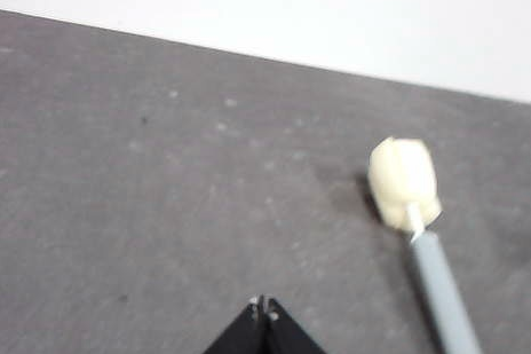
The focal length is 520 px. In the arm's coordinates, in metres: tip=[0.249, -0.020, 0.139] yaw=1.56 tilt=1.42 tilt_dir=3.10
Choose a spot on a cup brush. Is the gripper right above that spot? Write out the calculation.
Cup brush: pixel (427, 252)
Going straight down, the gripper lands: below the picture
Gap right in the picture ≈ 0.141 m
Gap up in the picture ≈ 0.210 m
Picture right, in the arm's axes = (cos(yaw), sin(yaw)) = (cos(1.56), sin(1.56)) = (0.011, 1.000)
Picture up, in the arm's axes = (-sin(yaw), cos(yaw)) = (-1.000, 0.011)
Move = gap right × picture right + gap up × picture up = 0.141 × (0.011, 1.000) + 0.210 × (-1.000, 0.011) = (-0.208, 0.143) m
New position = tip + move = (0.249, -0.020) + (-0.208, 0.143) = (0.041, 0.123) m
Distance to move = √((-0.208)² + 0.143²) = 0.252 m
Lined up (within 0.02 m)? 0.252 ≥ 0.02, so no
